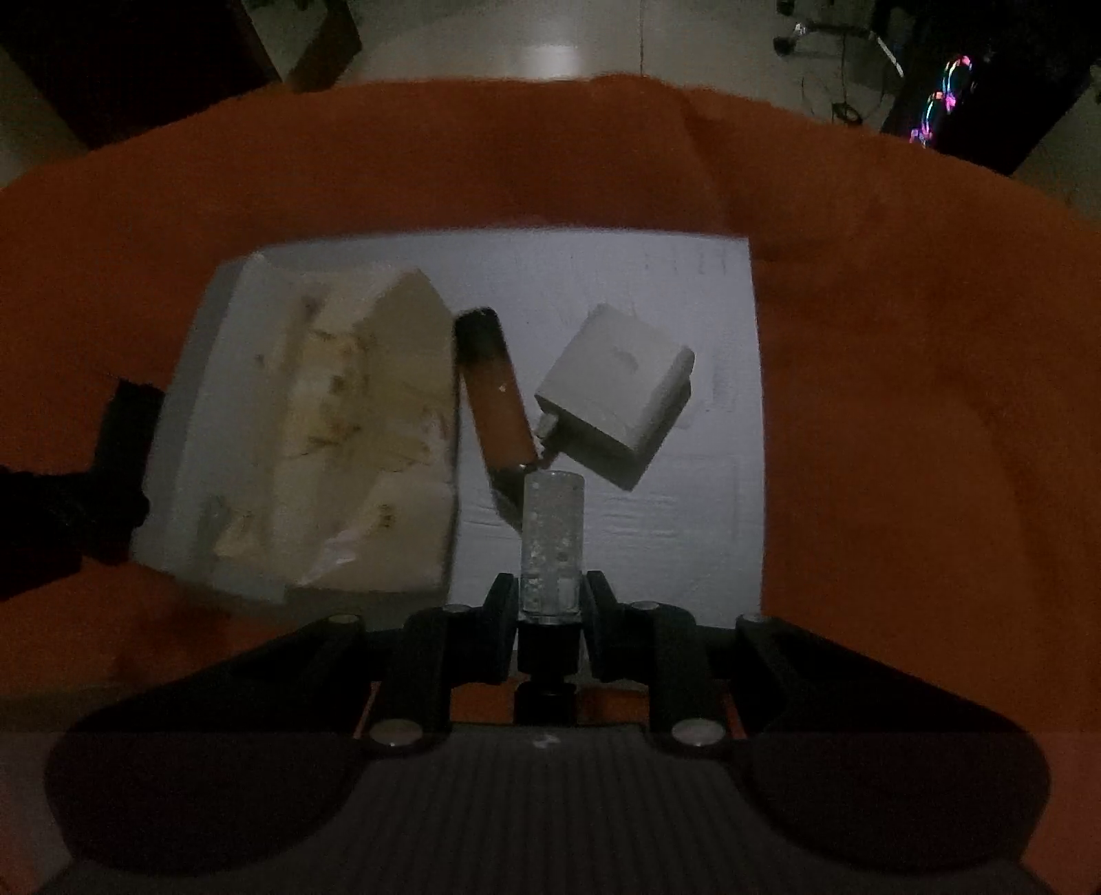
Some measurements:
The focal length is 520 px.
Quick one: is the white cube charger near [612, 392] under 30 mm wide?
No.

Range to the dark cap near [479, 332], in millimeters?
Its depth is about 263 mm.

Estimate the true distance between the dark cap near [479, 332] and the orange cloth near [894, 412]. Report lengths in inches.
I get 10.4 in.

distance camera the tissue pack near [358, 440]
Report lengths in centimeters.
19.9 cm or so.

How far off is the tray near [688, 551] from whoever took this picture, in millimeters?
Approximately 250 mm.

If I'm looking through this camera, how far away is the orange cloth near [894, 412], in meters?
It's roughly 0.283 m from the lens.

